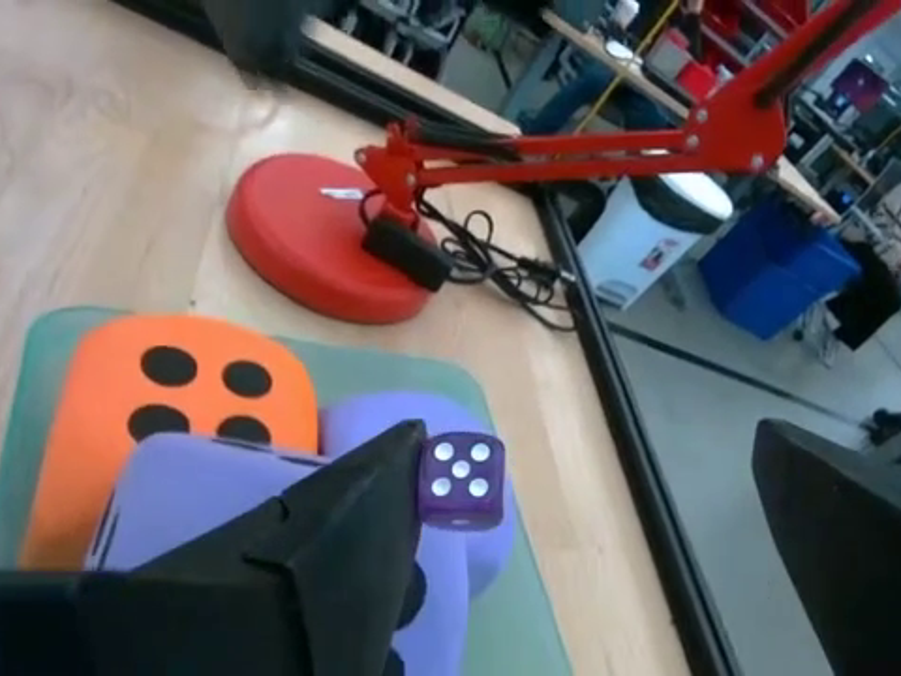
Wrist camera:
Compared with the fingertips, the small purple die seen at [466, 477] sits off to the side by 2.1 cm left.
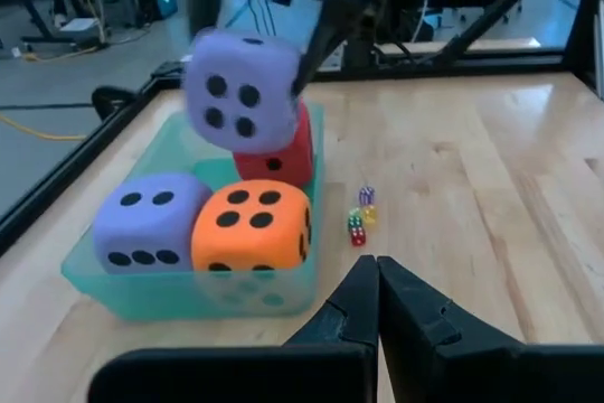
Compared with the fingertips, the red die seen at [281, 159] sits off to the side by 6.4 cm left.
